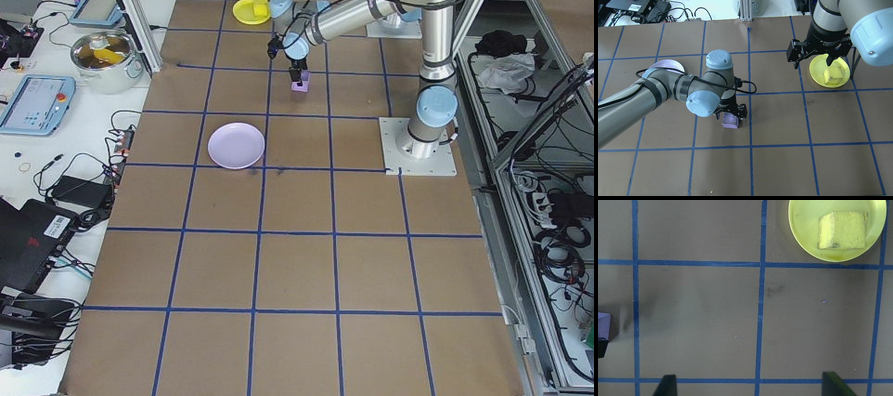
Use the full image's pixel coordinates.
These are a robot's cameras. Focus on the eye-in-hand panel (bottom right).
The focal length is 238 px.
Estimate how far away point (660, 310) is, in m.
0.466
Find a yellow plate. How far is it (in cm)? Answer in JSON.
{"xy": [805, 208], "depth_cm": 45.0}
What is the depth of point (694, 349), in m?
0.478
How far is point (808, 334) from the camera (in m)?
0.482
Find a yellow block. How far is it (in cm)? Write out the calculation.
Position in the image: (843, 229)
Opposite edges: (841, 250), (843, 211)
Size in the image = sqrt((843 - 841)^2 + (250 - 211)^2) = 39 px
Physical size: about 6.5 cm
Depth = focal length * physical size / size in the image = 238 * 6.5 / 39 = 39.7 cm
